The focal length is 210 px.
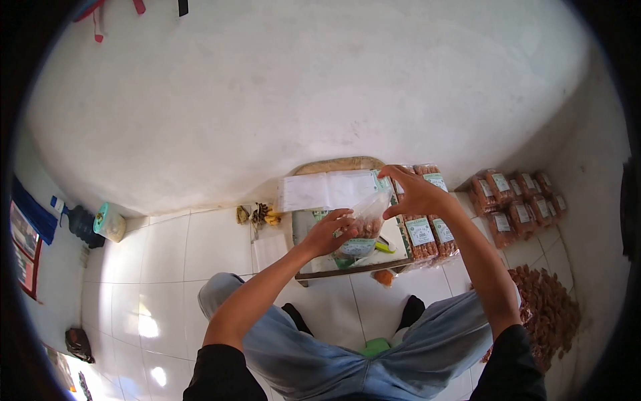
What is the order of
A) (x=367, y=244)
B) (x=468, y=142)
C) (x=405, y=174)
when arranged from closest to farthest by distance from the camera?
(x=405, y=174) < (x=367, y=244) < (x=468, y=142)

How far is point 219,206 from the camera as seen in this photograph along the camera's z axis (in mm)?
989

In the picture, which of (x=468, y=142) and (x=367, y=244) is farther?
(x=468, y=142)

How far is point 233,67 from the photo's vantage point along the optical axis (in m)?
0.435

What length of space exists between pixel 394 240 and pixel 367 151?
34.6 centimetres

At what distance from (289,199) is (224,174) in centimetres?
32.7

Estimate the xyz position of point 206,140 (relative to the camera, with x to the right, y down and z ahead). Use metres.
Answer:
(-0.445, -0.259, 0.660)

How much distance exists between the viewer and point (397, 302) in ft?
2.281

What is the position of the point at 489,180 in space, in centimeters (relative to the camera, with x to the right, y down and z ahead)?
(83.3, -14.1, 76.8)

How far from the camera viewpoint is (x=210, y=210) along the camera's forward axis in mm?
1007

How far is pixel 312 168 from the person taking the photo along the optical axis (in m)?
0.786

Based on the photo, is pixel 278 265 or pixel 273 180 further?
pixel 273 180

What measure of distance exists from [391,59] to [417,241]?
1.971ft

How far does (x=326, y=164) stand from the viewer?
780mm

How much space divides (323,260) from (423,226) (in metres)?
0.389

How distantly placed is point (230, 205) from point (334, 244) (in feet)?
2.370

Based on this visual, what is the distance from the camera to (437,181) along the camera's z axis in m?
0.739

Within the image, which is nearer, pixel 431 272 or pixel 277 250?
pixel 431 272

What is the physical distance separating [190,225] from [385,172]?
41.44 inches

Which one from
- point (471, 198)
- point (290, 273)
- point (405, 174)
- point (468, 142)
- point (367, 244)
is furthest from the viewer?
point (471, 198)

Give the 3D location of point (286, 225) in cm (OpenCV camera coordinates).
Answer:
(-16.9, 7.5, 91.6)

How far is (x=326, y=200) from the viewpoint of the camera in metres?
0.751

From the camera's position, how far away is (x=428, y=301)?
668 mm
